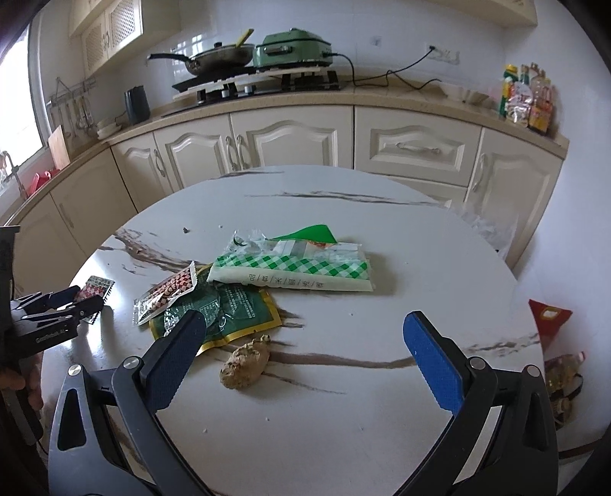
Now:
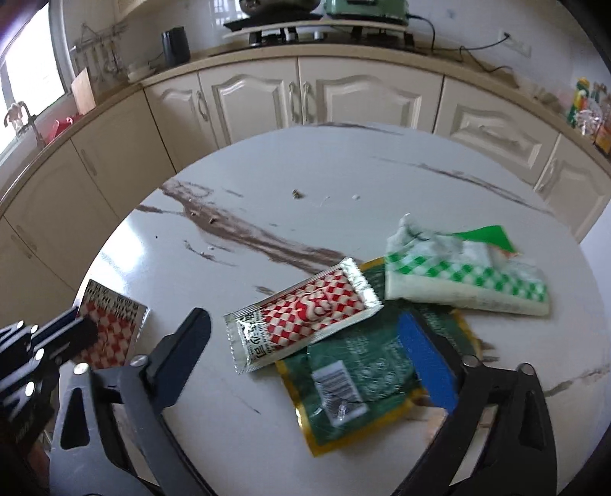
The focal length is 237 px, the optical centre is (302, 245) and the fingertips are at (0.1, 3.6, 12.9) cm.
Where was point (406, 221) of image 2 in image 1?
[234, 236]
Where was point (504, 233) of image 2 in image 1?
[329, 229]
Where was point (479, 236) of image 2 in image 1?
[295, 236]
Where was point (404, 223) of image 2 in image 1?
[233, 237]
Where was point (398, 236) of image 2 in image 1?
[229, 246]
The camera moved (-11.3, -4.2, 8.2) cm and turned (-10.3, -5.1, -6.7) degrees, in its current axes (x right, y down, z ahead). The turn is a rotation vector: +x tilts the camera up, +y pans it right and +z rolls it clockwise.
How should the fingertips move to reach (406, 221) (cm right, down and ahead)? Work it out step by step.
In image 1: (234, 236)
Lens distortion: small
Without the rotation = (234, 236) rotated by (10.3, 5.1, 6.7) degrees = (259, 187)
Parallax in x = 259 - 406 = -147 px
Pixels from centre = 259 - 302 = -43 px
Depth = (focal length · move right - pixels from centre · move ahead) / parallax = (237 · (-11.3) - (-43) · 8.2) / (-147) = (-2678.1 - (-352.6)) / (-147) = -2325.5 / (-147) = 15.8 cm
Right of the camera ≈ 7.5 cm
Down from the camera ≈ -1.7 cm
Offset = (right, down, depth) - fingertips = (7.5, -1.7, 15.8) - (0.1, 3.6, 12.9) = (7.4, -5.3, 2.9) cm
Would closing now pinch that exact spot? no
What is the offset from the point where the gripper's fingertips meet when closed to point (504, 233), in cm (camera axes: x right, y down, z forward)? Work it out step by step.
In image 1: (329, 229)
Lens distortion: too large to triangulate
Estimated depth ≈ 13.5 cm
Right of the camera ≈ 15.8 cm
Down from the camera ≈ -0.9 cm
Offset = (right, down, depth) - fingertips = (15.8, -0.9, 13.5) - (0.1, 3.6, 12.9) = (15.7, -4.5, 0.6) cm
Would closing now pinch that exact spot? no
